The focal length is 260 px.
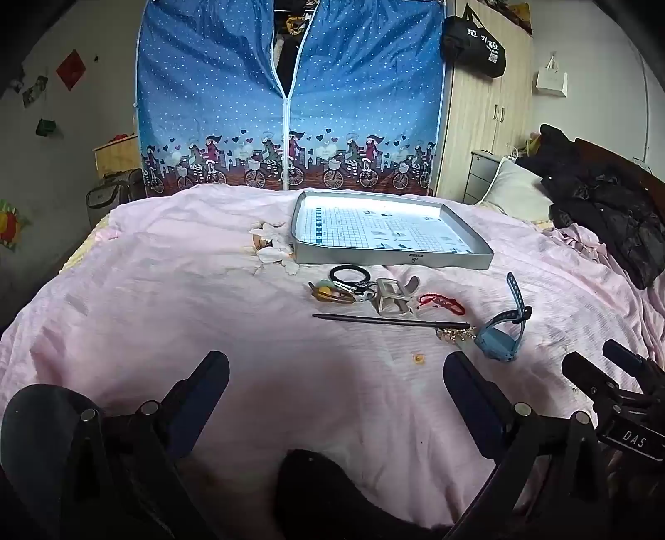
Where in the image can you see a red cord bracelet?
(441, 303)

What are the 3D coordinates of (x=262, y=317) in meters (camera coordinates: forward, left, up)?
(0.260, 0.076, -0.040)

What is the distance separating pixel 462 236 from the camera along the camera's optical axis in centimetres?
49.6

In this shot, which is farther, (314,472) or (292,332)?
(292,332)

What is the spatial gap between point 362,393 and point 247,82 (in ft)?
3.921

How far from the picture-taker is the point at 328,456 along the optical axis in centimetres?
15.5

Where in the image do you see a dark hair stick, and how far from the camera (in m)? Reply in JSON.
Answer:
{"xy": [387, 322], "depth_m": 0.258}

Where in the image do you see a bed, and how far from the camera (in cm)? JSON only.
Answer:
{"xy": [175, 291], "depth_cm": 26.3}

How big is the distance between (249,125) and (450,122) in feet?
3.372

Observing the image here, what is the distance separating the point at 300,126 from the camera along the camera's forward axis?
3.158 ft

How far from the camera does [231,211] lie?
1.571ft

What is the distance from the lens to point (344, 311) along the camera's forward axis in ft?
0.912

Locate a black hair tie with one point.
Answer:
(349, 274)

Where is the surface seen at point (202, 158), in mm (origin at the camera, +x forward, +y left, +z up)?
(965, 605, 561)

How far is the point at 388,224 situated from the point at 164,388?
475 millimetres

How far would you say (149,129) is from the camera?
2.684 feet

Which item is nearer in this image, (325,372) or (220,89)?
(325,372)

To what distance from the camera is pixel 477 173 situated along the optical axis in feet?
3.941

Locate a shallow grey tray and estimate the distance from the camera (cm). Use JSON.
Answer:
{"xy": [391, 260], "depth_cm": 37.9}

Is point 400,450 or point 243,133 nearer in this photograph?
point 400,450

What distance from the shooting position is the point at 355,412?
173mm

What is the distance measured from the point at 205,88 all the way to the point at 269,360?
1.191m
